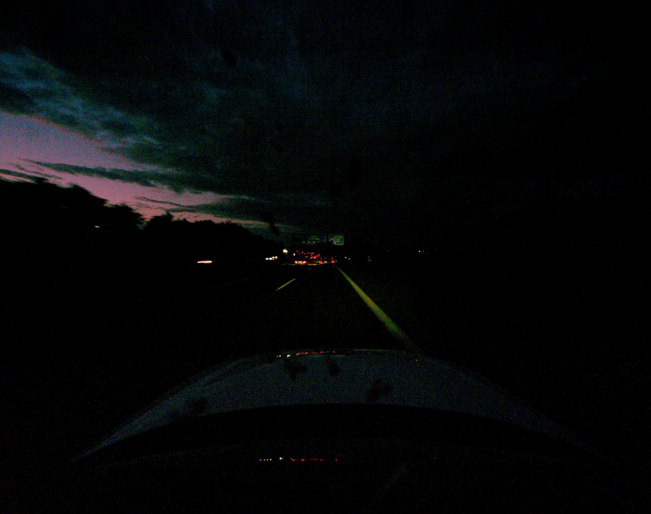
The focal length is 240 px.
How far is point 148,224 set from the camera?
5650 centimetres

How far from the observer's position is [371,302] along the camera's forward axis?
814 cm

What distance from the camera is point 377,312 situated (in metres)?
6.62

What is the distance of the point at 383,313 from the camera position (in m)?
6.48

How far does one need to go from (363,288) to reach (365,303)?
3897 millimetres

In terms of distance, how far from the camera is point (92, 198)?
1421 inches

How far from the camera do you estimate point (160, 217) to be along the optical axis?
5779 centimetres

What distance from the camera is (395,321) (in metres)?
5.70

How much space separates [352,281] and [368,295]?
18.4 ft

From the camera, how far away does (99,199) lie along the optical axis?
121 feet

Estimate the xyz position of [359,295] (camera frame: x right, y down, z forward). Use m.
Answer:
(1.14, 1.55, 9.55)

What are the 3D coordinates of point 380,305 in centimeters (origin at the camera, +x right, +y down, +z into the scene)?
(158, 153, 756)

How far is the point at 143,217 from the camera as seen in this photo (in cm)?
4435

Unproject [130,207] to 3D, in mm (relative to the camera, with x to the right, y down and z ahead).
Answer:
(-35306, -8340, 43101)
